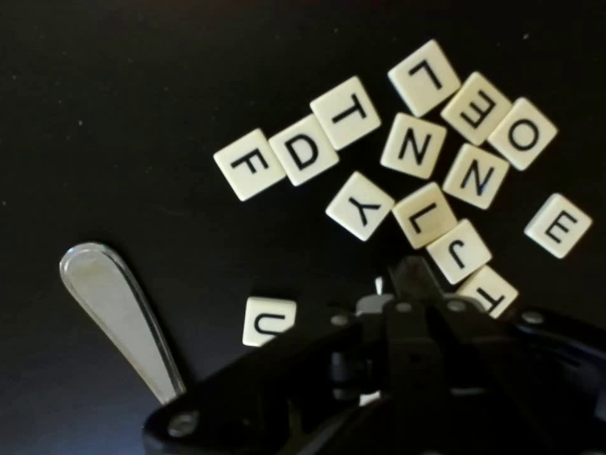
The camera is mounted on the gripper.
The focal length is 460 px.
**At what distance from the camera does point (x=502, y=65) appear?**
~15.8 cm

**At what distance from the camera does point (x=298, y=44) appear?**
~15.5 cm

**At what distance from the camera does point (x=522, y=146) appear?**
~16.3 cm

